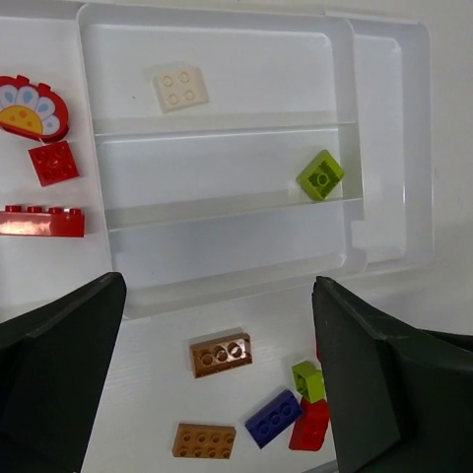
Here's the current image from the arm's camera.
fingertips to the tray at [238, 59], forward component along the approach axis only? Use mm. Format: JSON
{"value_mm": 301}

